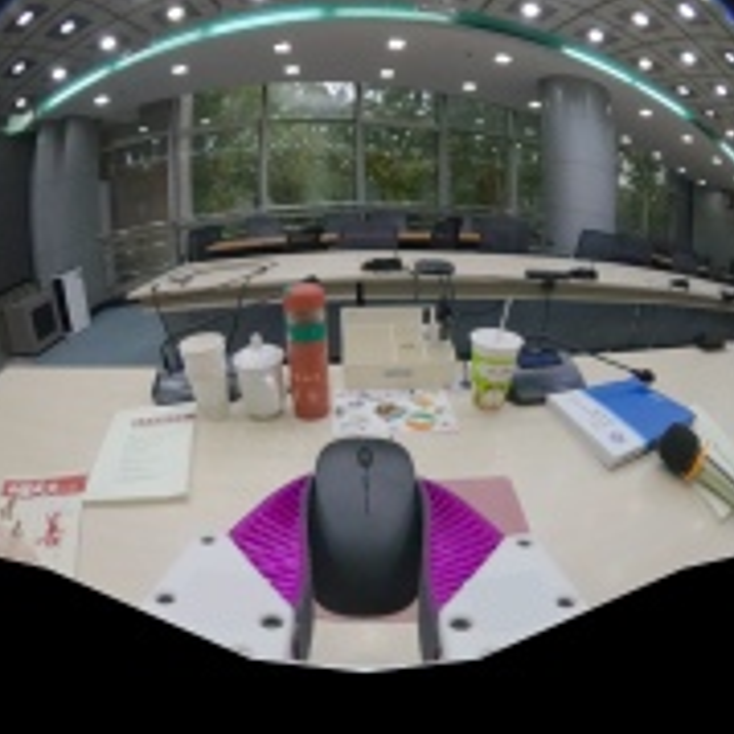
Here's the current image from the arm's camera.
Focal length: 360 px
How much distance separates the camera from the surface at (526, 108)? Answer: Its depth is about 4159 millimetres.
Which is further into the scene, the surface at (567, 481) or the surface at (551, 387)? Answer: Looks like the surface at (551, 387).
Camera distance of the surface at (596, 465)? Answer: The camera is 461 millimetres from the surface at (596, 465).
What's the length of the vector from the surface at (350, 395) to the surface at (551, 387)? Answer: Close to 397 millimetres.
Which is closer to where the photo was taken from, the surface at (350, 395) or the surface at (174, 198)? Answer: The surface at (350, 395) is nearer.
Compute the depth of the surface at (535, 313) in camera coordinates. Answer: The camera is 2821 millimetres from the surface at (535, 313).
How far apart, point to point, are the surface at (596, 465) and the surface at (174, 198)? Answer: It comes to 5466 millimetres.
